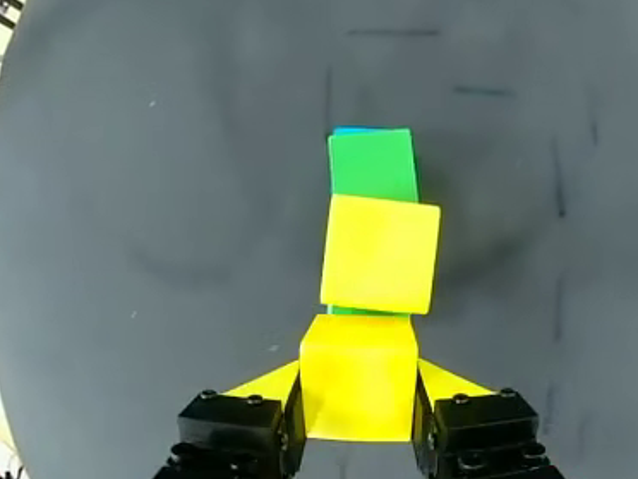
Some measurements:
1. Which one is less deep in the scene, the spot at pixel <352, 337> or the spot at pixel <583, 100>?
I'd say the spot at pixel <352, 337>.
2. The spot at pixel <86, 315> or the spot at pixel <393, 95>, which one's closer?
Going with the spot at pixel <393, 95>.
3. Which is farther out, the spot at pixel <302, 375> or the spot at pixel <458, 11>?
I think the spot at pixel <458, 11>.
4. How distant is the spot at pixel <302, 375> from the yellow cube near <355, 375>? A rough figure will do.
The distance is about 14 millimeters.
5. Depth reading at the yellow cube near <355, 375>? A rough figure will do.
89 millimeters.
